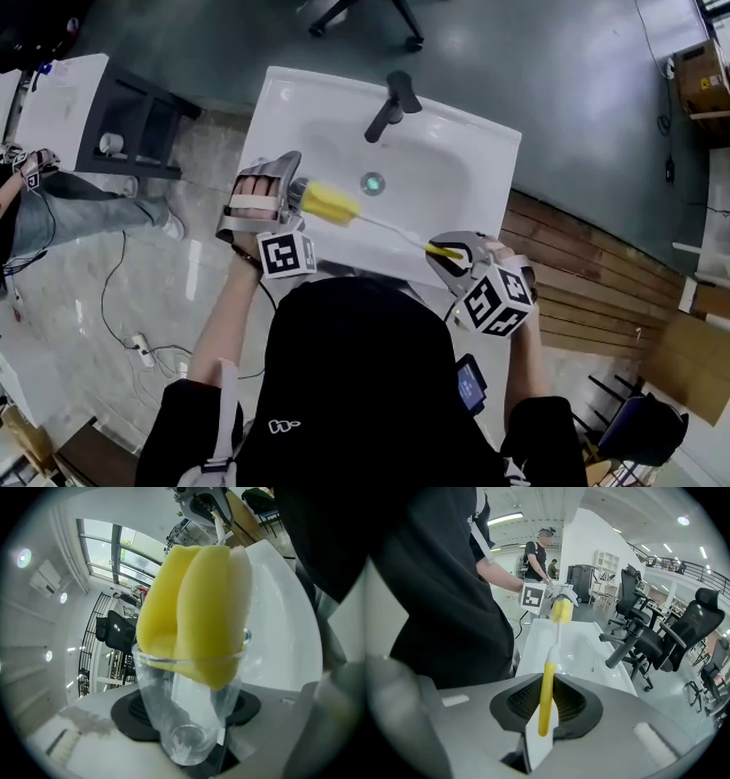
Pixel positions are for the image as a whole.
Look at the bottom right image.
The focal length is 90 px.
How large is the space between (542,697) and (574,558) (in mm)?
3369

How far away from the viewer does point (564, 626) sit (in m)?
0.48

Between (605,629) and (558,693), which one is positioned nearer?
(558,693)

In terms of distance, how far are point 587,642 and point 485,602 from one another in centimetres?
42.0

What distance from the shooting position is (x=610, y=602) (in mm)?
2560

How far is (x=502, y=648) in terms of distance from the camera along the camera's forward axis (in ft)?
0.76

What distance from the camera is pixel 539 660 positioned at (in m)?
0.30

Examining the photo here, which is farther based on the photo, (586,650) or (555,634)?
(555,634)

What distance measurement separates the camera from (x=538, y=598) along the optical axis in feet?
0.74

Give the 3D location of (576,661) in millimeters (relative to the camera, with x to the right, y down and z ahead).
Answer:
(112, 124, 331)

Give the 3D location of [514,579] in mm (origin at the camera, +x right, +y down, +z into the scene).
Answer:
(-130, -190, 274)

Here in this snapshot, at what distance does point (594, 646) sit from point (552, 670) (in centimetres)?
32.8

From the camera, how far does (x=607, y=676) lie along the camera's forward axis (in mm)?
248

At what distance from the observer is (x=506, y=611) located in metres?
2.02

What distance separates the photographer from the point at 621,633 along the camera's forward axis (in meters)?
1.26

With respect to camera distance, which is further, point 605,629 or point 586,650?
point 605,629

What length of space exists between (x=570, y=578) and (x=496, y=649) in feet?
8.87

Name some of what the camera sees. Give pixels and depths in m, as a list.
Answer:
- brush (546, 692): 0.091 m
